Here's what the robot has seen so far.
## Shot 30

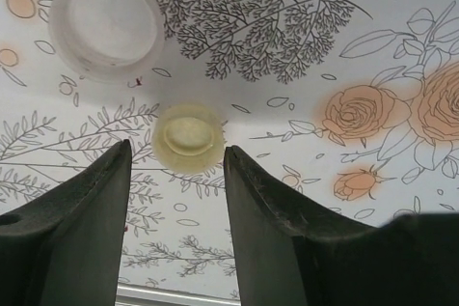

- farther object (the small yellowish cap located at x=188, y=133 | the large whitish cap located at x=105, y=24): the small yellowish cap
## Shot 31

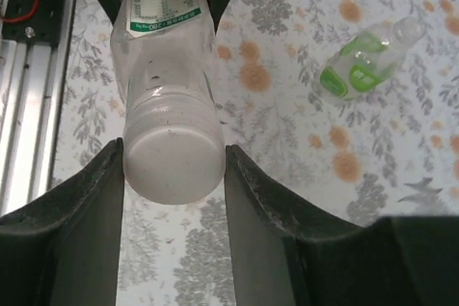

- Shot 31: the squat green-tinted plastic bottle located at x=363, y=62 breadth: 6.2 cm
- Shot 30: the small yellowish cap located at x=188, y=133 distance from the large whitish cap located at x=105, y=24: 5.7 cm
